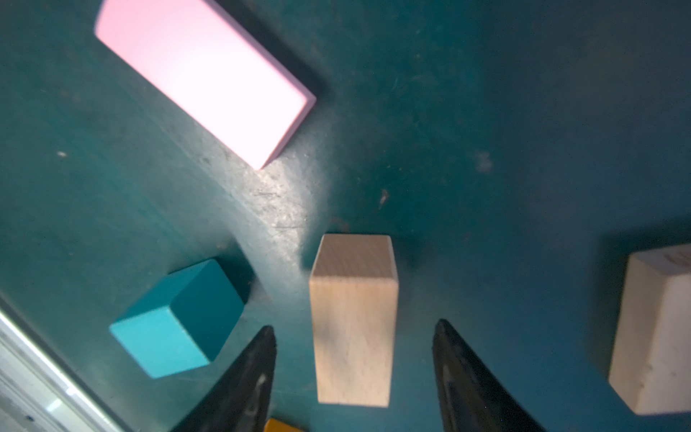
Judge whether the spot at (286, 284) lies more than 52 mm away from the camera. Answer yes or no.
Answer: Yes
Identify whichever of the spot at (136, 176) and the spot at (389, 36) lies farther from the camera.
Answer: The spot at (136, 176)
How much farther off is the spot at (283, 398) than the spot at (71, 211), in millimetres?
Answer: 36 mm
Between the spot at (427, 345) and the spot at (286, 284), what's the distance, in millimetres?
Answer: 77 mm
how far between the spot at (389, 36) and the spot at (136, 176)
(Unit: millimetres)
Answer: 113 mm
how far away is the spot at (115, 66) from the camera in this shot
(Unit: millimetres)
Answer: 88 mm
